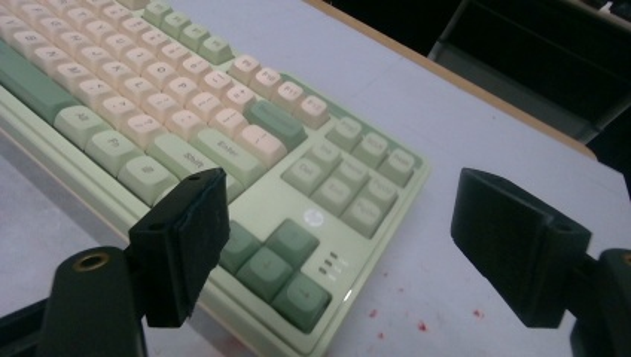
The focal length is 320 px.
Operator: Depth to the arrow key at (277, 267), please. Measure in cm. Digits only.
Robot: 13.5
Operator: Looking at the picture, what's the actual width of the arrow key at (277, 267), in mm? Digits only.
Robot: 17
